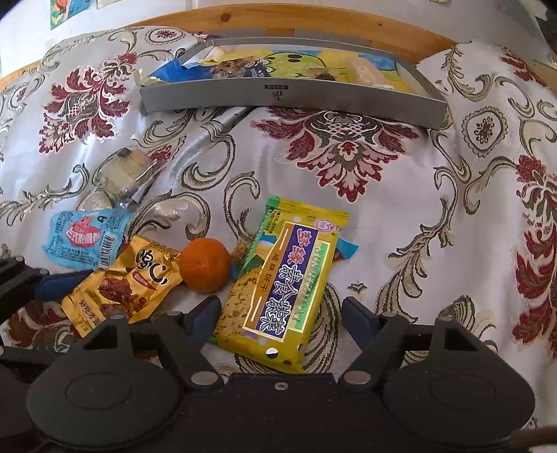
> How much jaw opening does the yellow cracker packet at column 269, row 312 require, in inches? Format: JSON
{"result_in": 2.0}
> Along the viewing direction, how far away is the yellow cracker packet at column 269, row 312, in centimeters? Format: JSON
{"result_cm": 14.1}
